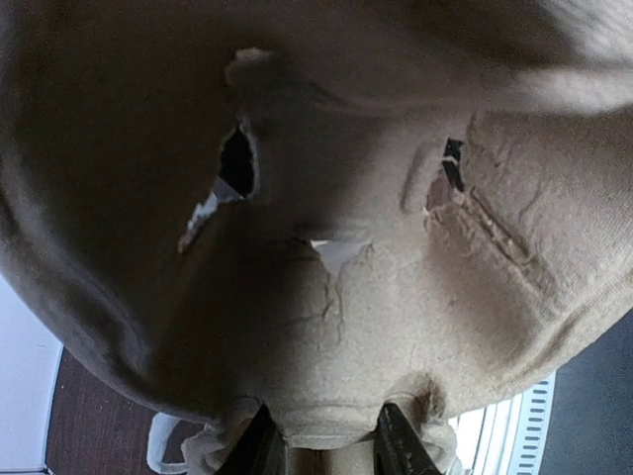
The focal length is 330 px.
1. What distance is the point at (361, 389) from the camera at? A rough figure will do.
76 mm.
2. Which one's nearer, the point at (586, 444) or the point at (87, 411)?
The point at (586, 444).
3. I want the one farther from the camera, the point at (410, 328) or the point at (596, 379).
The point at (596, 379).
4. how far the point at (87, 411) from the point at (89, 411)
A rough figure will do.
8 mm.
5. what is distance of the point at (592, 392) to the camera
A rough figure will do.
279 mm.
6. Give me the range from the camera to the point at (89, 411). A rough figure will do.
450 mm.
